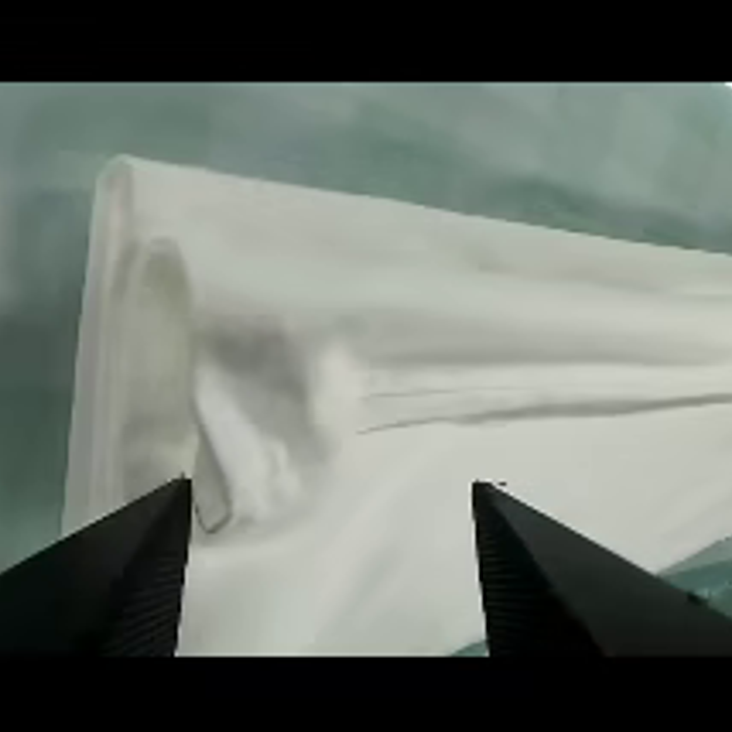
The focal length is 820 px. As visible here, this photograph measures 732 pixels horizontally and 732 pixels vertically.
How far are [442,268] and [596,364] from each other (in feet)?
0.34

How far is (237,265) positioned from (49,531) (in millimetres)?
72

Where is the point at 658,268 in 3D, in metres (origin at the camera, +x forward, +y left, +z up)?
(0.329, -0.116, 0.039)

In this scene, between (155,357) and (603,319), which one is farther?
(603,319)

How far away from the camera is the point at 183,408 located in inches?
7.41

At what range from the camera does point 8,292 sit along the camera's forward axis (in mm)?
154

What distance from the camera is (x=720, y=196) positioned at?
0.35 metres

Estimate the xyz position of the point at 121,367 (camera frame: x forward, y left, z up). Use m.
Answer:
(0.175, 0.052, 0.000)

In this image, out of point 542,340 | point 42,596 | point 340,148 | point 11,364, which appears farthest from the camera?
point 542,340

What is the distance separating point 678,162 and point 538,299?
3.69 inches

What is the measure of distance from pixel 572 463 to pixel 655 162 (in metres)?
0.12

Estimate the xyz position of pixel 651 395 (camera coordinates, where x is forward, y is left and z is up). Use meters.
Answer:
(0.352, -0.121, -0.012)

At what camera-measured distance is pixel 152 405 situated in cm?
18.2

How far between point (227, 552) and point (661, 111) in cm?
22.0

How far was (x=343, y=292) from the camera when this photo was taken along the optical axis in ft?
0.70

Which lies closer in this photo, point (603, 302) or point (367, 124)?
point (367, 124)

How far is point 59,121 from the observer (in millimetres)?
153

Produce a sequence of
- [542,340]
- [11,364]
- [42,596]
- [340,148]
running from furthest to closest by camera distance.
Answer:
[542,340]
[340,148]
[11,364]
[42,596]

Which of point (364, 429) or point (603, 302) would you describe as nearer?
point (364, 429)

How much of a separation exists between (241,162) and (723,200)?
0.25 m

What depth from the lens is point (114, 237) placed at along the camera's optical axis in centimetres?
16.6

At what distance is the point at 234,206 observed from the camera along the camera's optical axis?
0.605 ft

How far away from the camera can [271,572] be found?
22.1 centimetres
